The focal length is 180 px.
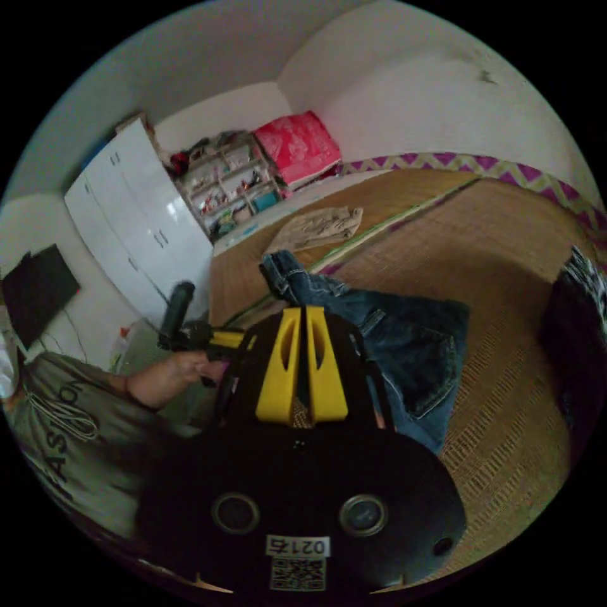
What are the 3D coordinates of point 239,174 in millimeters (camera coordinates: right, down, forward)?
(-899, -1812, 1962)

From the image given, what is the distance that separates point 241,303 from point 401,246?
609 mm

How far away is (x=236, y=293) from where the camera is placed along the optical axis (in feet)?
2.421

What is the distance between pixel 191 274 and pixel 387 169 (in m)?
2.594

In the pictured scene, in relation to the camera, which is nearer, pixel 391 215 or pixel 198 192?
pixel 391 215

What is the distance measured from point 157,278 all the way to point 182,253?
0.435 meters

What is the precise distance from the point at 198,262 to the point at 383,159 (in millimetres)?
2454

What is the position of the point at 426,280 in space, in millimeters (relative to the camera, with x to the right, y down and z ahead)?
(314, -73, 406)

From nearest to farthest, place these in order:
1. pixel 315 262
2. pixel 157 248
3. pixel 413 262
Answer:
pixel 413 262 → pixel 315 262 → pixel 157 248

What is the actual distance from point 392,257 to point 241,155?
2.556 metres

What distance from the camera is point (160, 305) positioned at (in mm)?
1859

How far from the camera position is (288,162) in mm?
1838

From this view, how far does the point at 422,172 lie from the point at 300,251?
148.1 cm

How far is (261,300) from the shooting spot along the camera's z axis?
62.1cm

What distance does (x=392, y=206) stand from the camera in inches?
30.61

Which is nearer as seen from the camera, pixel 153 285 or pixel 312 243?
pixel 312 243

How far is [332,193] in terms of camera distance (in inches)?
55.46

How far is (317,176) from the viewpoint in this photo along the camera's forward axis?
2.048 metres

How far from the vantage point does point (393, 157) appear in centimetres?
137.7

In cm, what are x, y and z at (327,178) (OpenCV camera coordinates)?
(29.2, -175.4, 206.9)

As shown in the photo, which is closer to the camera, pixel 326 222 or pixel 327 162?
pixel 326 222

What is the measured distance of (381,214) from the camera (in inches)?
29.64

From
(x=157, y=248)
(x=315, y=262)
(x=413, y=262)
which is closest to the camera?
(x=413, y=262)
